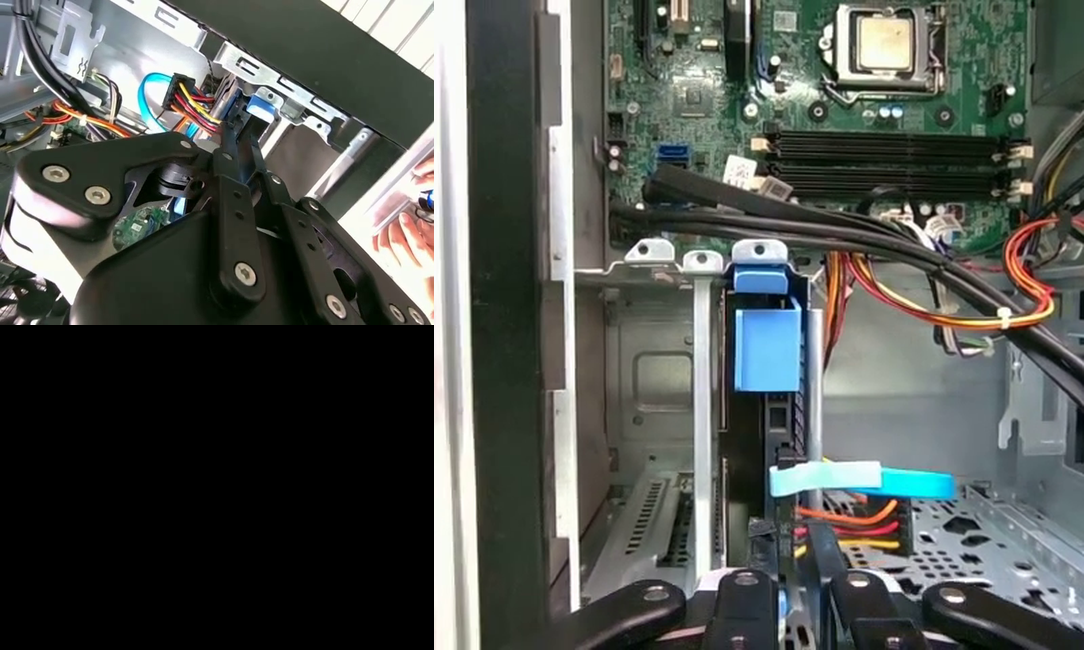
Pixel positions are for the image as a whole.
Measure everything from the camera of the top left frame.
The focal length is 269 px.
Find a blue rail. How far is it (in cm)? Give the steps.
Location: (263, 104)
Edge pixels: (248, 102), (275, 116)
Size in pixels = sqrt((275 - 248)^2 + (116 - 102)^2) = 30 px
Actual size ≈ 1.8 cm
Depth = focal length * actual size / size in pixels = 269 * 1.8 / 30 = 16.1 cm
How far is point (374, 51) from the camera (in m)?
0.13
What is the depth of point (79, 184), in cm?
7.0
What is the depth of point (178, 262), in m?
0.07
